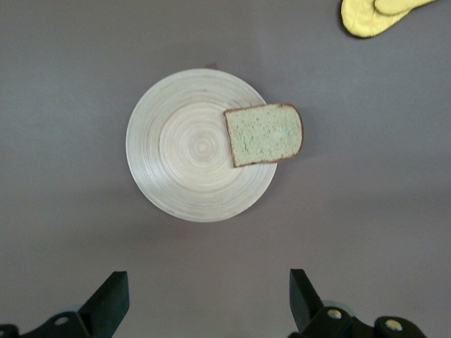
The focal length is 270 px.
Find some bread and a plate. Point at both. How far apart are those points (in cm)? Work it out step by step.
Bread: at (265, 132), depth ≈ 51.1 cm
Plate: at (179, 158), depth ≈ 57.0 cm
Difference in the image plane ≈ 17.7 cm
Depth difference = 57.0 − 51.1 = 5.9 cm
Straight-line distance = √(difference in the image plane² + depth difference²) = √(17.7² + 5.9²) = 18.7 cm
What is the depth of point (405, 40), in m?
0.530
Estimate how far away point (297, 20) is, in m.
0.529
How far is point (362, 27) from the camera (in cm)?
51.3
